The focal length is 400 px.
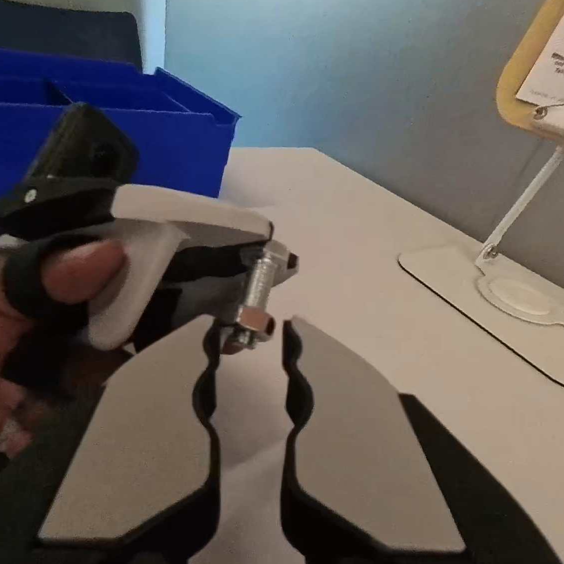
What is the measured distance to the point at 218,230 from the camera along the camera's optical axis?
0.136m

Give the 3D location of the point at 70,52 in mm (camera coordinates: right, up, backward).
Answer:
(-499, 513, -995)

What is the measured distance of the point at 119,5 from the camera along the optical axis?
3.884ft

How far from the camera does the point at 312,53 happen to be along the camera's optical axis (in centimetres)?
79.7

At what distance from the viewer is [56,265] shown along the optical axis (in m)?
0.130

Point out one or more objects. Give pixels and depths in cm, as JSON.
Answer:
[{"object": "bolt", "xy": [257, 284], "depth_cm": 13.7}, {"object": "nut", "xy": [252, 324], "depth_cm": 12.9}, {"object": "white table", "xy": [369, 229], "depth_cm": 53.1}]

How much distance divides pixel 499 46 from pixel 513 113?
13.2cm

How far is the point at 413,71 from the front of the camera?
651mm

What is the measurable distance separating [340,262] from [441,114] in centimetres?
31.8

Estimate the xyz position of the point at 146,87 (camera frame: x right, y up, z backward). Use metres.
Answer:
(-0.179, 0.241, -0.554)

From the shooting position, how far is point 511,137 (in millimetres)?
555

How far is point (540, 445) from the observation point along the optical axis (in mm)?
277

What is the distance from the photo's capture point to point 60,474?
64 millimetres
